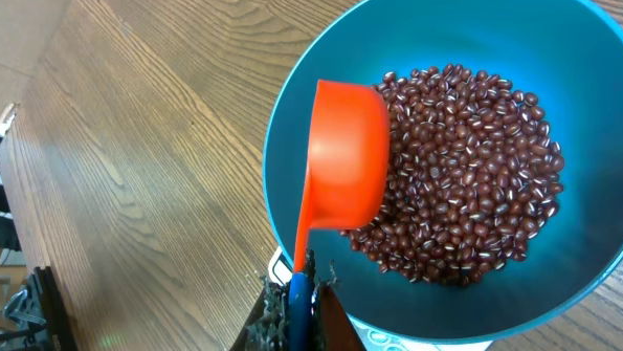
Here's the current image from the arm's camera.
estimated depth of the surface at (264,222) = 31.8 centimeters
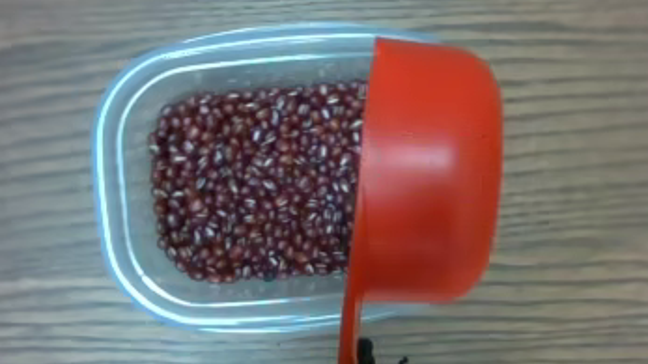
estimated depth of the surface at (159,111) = 27.7 centimeters
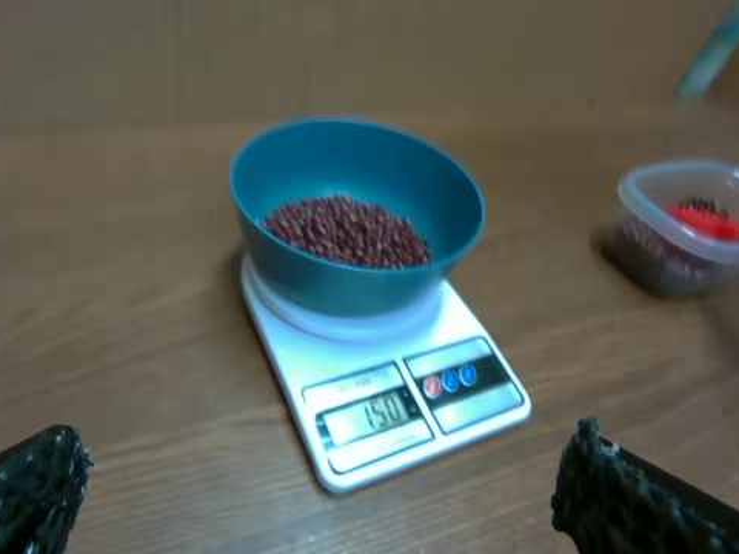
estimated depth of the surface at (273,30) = 52.4 centimeters
